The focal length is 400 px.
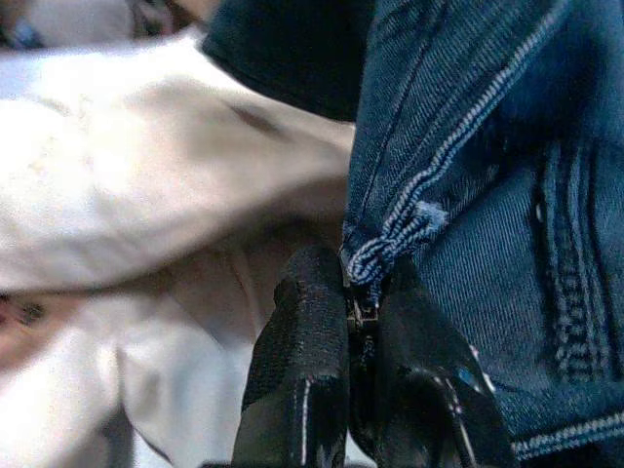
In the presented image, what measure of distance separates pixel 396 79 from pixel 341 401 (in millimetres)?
63

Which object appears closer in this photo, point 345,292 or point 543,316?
point 345,292

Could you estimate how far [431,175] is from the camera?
0.07 meters

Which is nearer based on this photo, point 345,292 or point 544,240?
point 345,292

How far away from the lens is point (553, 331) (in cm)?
9.9

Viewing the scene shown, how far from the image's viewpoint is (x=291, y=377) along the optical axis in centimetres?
5.8

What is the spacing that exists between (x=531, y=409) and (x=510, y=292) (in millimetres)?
29

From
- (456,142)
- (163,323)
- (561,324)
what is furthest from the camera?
(163,323)

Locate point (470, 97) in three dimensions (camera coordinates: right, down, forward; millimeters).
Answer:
(29, -26, 74)

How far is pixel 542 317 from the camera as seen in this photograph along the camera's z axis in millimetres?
101

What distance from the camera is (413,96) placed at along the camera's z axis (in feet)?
0.26

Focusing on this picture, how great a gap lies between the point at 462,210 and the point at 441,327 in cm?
5.3

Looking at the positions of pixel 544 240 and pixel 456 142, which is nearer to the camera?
pixel 456 142

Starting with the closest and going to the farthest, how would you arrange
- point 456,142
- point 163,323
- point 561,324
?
point 456,142 < point 561,324 < point 163,323

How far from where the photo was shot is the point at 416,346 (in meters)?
0.06

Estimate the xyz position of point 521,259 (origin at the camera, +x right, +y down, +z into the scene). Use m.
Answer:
(0.056, 0.007, 0.106)

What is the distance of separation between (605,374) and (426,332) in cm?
6.0

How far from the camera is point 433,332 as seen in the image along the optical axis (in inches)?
2.58

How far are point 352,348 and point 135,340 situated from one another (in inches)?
6.19

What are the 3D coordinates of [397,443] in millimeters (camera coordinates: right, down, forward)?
(13, 34, 64)

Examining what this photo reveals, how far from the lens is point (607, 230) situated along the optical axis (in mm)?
106

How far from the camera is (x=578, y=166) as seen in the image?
0.11m

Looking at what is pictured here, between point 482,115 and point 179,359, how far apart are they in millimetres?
174
